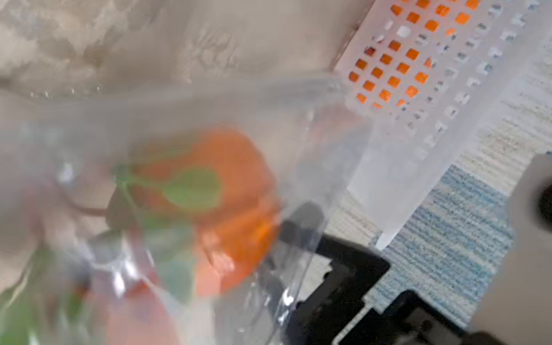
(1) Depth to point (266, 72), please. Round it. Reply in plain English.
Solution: Somewhere near 28 cm.
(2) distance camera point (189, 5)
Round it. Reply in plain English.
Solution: Close to 17 cm.
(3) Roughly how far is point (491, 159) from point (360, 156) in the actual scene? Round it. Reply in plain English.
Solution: The distance is about 28 cm.
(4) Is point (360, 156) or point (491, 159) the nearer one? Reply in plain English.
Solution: That's point (360, 156).
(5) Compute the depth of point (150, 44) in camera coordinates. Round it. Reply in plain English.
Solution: Approximately 17 cm.
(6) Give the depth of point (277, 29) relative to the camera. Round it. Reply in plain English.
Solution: That's 26 cm.
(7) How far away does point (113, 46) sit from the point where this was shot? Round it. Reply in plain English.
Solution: Roughly 15 cm.
